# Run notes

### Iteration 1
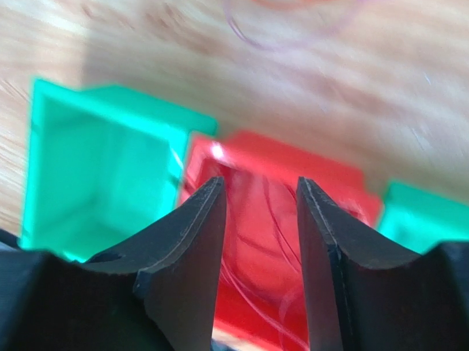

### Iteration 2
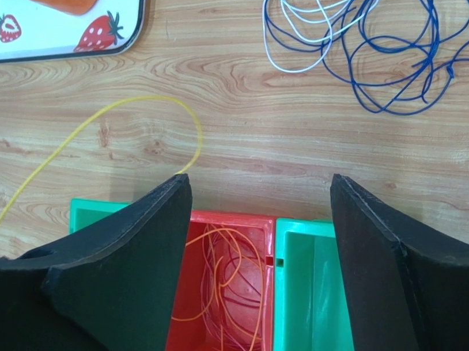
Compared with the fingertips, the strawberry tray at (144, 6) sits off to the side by 14.7 centimetres left.
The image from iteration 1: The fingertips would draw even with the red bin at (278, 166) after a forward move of 4.7 centimetres.
